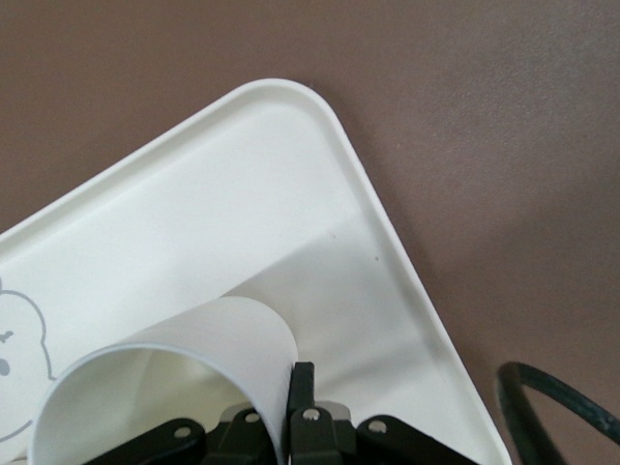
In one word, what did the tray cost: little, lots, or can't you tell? Unknown
Work out which of the surface at (272, 314) and the surface at (194, 355) is closer to the camera. surface at (194, 355)
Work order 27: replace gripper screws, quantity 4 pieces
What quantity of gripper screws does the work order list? 4 pieces
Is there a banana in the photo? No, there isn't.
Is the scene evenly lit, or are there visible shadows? There are visible shadows, including one cast across the tray.
